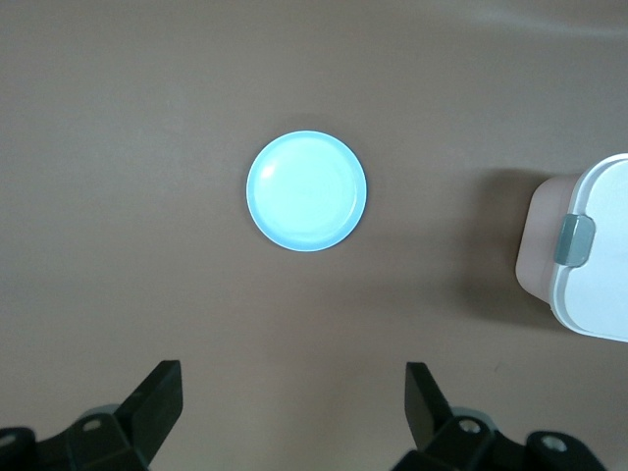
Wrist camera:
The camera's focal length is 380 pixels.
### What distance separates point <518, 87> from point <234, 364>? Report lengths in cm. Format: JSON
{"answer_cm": 64.8}

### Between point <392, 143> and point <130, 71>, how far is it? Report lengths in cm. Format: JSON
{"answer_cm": 41.7}

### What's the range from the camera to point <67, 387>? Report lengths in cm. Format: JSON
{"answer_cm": 63.4}

